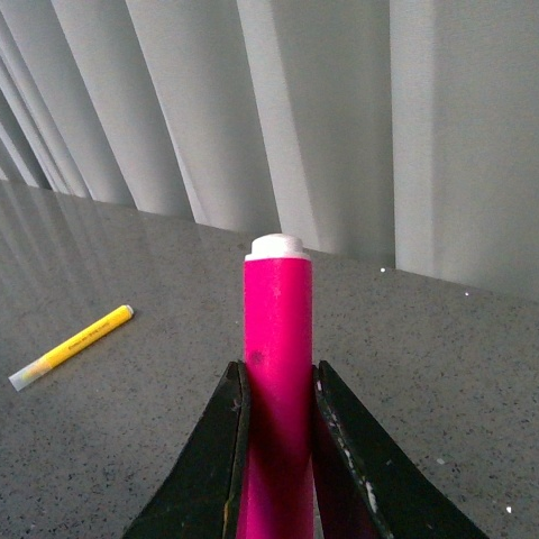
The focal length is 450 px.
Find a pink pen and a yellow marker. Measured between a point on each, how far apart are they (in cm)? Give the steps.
Pink pen: pixel (275, 359), depth ≈ 9.1 cm
Yellow marker: pixel (72, 347), depth ≈ 45.3 cm
Gap in the image plane ≈ 17.7 cm
Depth gap = 45.3 − 9.1 = 36.2 cm
Distance = √(gap in the image plane² + depth gap²) = √(17.7² + 36.2²) = 40.3 cm
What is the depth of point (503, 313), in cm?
37.0
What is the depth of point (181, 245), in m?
0.606
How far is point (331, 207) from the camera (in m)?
0.494
